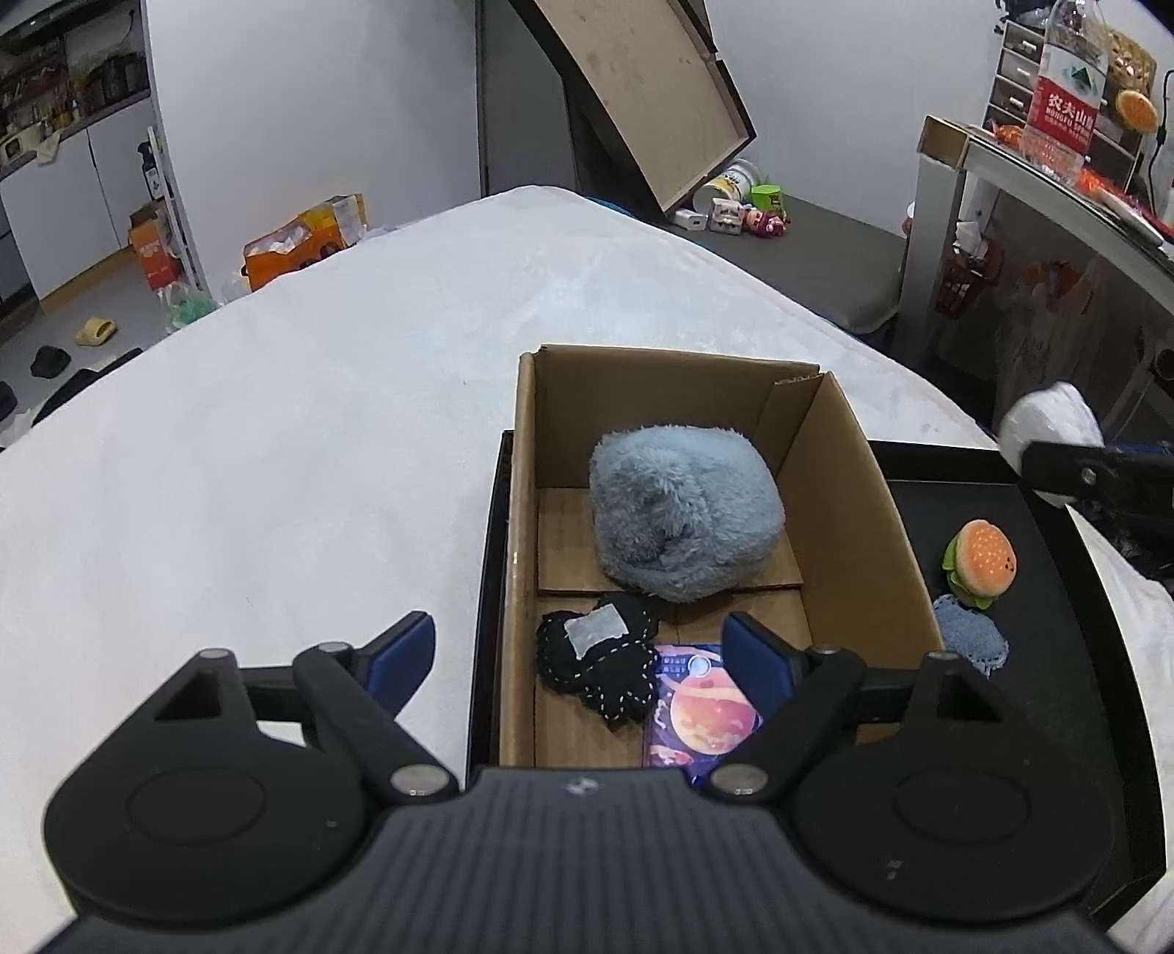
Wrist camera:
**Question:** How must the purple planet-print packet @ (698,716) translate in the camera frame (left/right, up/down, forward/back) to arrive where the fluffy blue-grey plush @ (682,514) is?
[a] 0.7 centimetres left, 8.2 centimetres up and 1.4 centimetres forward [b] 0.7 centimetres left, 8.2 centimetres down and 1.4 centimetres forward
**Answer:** a

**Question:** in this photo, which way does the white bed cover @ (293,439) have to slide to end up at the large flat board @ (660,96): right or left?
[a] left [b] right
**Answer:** b

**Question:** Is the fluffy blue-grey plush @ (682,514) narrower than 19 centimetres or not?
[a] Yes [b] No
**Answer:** a

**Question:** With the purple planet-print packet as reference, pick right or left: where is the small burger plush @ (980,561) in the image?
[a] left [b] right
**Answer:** b

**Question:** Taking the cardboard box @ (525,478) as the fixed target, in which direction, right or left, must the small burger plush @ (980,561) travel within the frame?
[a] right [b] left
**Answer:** b

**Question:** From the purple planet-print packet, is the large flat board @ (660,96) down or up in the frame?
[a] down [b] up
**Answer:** b

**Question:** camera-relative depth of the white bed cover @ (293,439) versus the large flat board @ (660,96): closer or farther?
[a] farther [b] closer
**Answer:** b

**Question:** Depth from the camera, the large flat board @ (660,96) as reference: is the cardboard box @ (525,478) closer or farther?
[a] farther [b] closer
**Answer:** b

